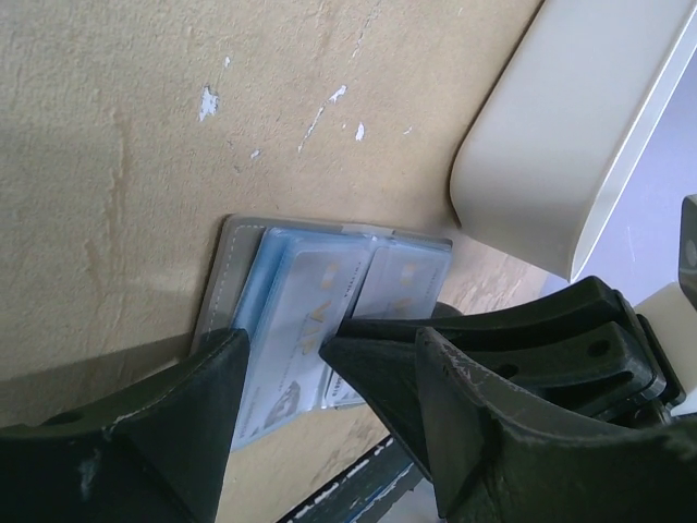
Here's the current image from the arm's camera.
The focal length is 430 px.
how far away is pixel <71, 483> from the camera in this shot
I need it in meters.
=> 0.054 m
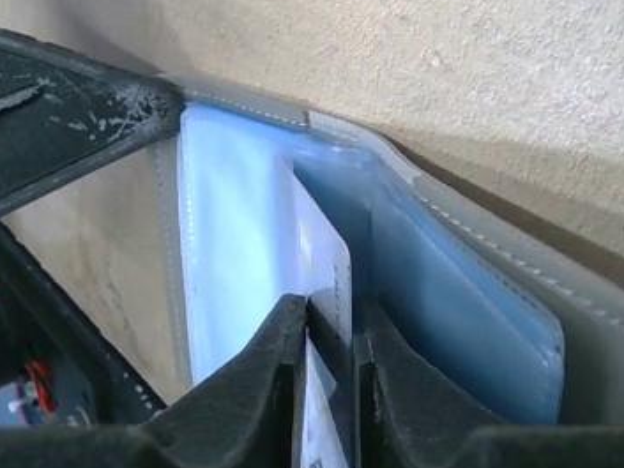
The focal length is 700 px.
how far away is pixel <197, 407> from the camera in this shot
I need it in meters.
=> 0.087 m
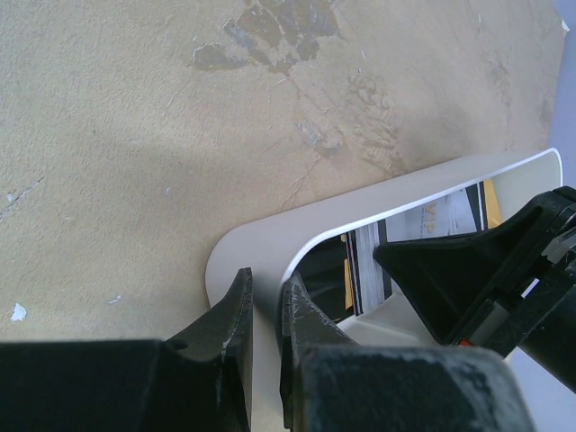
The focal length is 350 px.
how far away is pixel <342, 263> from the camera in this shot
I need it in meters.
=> 0.243 m
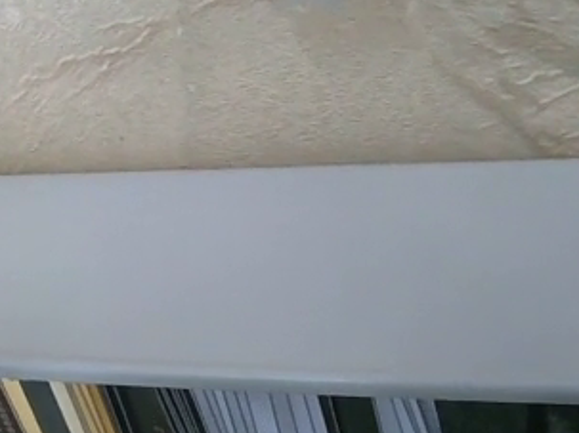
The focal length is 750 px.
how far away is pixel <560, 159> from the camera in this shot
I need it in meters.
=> 0.156 m
